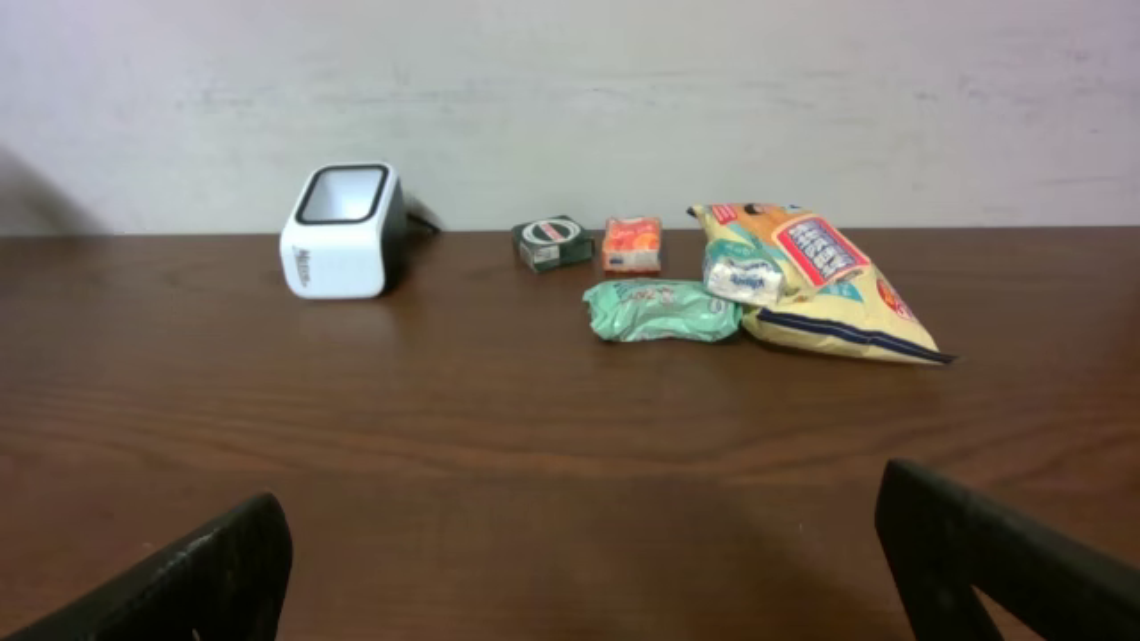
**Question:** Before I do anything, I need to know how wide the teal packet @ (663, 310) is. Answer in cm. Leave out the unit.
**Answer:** 4.1

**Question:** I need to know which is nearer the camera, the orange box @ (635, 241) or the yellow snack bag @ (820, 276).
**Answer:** yellow snack bag

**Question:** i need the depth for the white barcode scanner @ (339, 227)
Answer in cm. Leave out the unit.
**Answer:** 47.6

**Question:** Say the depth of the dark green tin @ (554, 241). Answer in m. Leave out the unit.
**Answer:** 0.521

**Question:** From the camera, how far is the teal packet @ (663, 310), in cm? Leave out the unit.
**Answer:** 41.2

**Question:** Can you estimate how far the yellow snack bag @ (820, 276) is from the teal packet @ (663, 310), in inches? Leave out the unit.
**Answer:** 4.5

